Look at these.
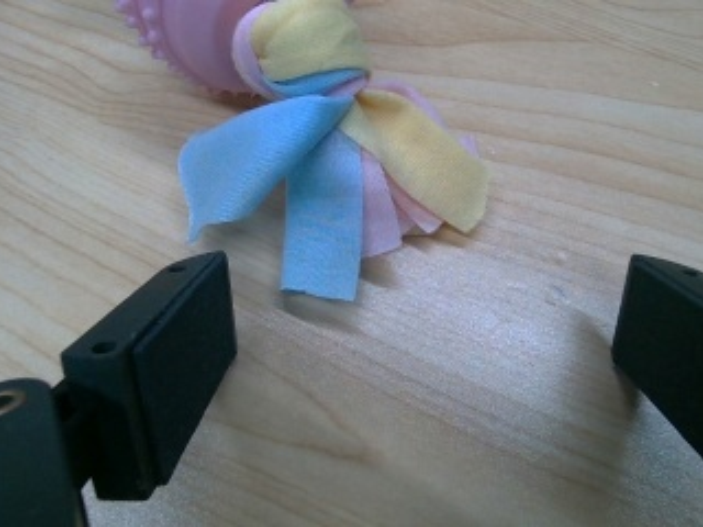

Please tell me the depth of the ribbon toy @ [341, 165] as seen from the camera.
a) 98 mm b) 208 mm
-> a
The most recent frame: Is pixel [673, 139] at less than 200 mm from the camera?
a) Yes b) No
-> a
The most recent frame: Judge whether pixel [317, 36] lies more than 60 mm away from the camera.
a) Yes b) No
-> a
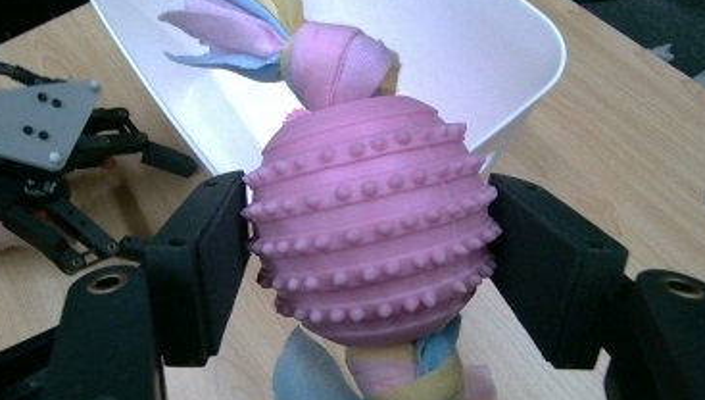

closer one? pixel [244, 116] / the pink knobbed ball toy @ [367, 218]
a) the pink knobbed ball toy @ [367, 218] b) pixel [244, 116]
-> a
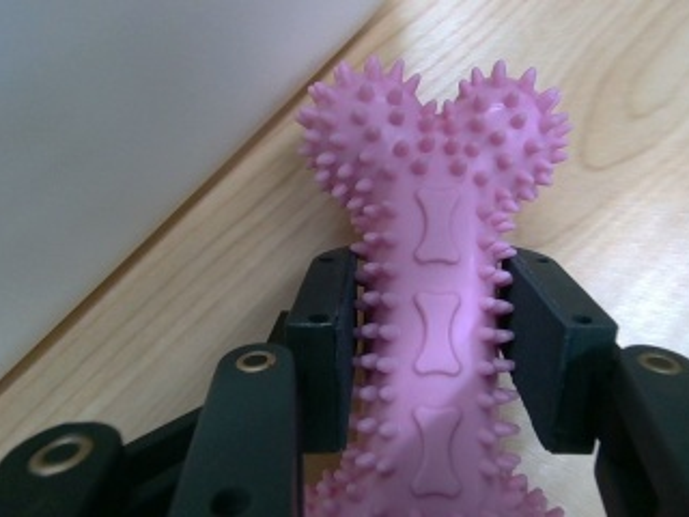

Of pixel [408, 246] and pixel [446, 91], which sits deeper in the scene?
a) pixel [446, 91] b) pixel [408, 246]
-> a
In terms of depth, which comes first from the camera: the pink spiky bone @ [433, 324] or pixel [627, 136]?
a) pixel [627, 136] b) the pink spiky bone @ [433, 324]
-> b
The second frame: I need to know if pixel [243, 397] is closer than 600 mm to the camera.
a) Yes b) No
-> a
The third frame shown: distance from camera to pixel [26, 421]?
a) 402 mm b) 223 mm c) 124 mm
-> c
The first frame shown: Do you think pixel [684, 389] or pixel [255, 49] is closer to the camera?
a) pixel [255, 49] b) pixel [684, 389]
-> b
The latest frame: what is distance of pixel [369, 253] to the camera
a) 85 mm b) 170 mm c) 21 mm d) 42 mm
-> a
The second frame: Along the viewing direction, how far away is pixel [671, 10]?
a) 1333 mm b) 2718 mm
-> a
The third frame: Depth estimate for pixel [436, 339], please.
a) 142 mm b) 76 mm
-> b
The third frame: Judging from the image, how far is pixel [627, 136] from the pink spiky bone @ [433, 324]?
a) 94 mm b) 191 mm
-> a
